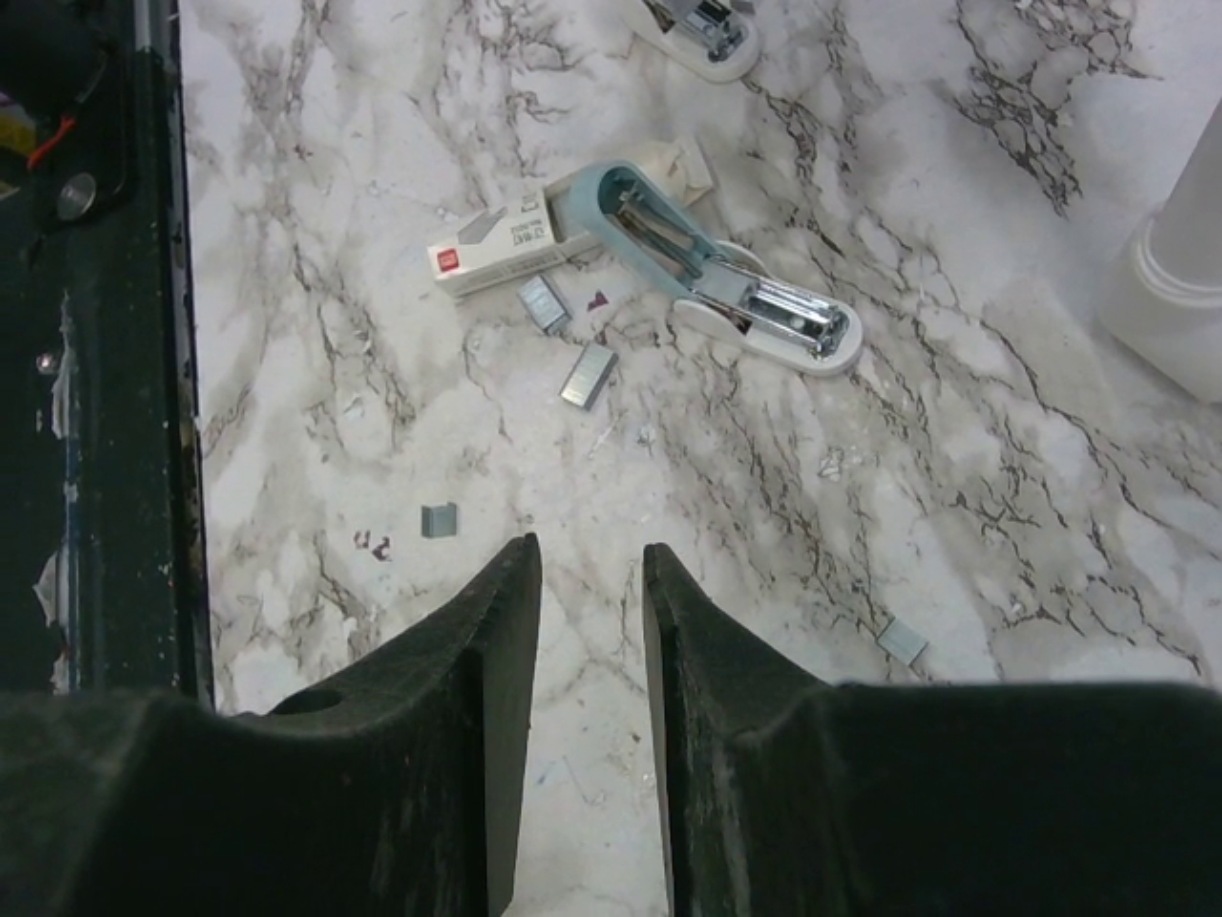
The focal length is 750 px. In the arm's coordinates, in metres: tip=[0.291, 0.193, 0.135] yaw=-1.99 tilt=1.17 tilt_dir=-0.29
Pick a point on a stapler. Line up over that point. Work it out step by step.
Stapler: pixel (722, 291)
Spot straight below the gripper: (708, 613)
Error right in the picture ≈ 0.015 m
Error up in the picture ≈ 0.111 m
Picture right, in the arm's axes = (cos(yaw), sin(yaw)) = (cos(-1.99), sin(-1.99)) = (-0.407, -0.913)
Picture up, in the arm's axes = (-sin(yaw), cos(yaw)) = (0.913, -0.407)
Move = error right × picture right + error up × picture up = 0.015 × (-0.407, -0.913) + 0.111 × (0.913, -0.407) = (0.095, -0.059) m
New position = tip + move = (0.291, 0.193) + (0.095, -0.059) = (0.386, 0.134) m
Distance to move = √(0.095² + (-0.059)²) = 0.112 m
Lined up before the move (within 0.02 m)? 0.112 ≥ 0.02, so no
